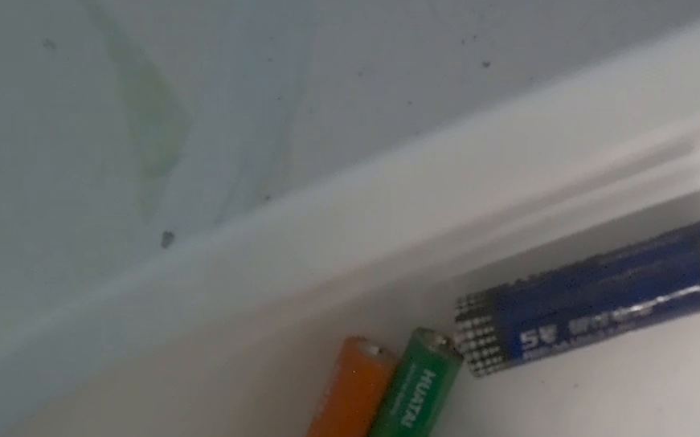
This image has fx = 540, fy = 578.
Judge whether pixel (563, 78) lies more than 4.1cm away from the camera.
Yep.
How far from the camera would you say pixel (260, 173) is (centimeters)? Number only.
10.7
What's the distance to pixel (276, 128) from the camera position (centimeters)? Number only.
10.6
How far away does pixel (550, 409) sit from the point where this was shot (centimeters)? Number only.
8.9
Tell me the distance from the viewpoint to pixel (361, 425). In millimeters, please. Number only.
94
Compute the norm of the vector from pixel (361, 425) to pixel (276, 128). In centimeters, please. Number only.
5.2
